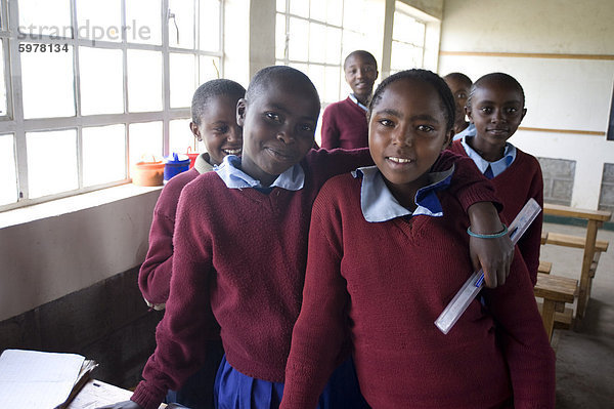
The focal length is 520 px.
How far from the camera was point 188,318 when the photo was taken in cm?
108

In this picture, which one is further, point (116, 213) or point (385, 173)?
point (116, 213)

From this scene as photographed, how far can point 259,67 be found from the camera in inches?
121

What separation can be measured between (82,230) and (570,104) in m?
6.20

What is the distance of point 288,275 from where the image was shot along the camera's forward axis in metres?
1.03

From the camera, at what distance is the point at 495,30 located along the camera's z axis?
6.65m

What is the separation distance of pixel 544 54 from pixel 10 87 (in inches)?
249

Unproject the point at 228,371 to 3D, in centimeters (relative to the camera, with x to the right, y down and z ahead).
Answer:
(-17, 37, 113)

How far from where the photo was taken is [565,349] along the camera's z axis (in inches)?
126

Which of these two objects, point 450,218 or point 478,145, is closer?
point 450,218

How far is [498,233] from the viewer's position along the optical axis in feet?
2.98

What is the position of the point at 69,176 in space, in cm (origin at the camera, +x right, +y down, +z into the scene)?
(-98, -11, 213)

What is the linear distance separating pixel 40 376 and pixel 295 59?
3103 millimetres

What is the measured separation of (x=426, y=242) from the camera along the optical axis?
0.92 metres

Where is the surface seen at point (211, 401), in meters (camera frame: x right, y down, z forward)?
(-0.25, 0.50, 1.33)

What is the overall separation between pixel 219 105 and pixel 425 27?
6020 millimetres

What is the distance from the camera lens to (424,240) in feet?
3.03

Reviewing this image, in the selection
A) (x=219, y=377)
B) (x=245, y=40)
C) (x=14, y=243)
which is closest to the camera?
(x=219, y=377)

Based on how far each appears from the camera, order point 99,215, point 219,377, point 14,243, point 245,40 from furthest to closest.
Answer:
point 245,40 > point 99,215 > point 14,243 > point 219,377

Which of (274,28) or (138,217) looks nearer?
(138,217)

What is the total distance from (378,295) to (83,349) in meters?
1.55

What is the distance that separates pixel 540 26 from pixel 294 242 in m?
6.57

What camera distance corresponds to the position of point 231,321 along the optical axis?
1.07 m
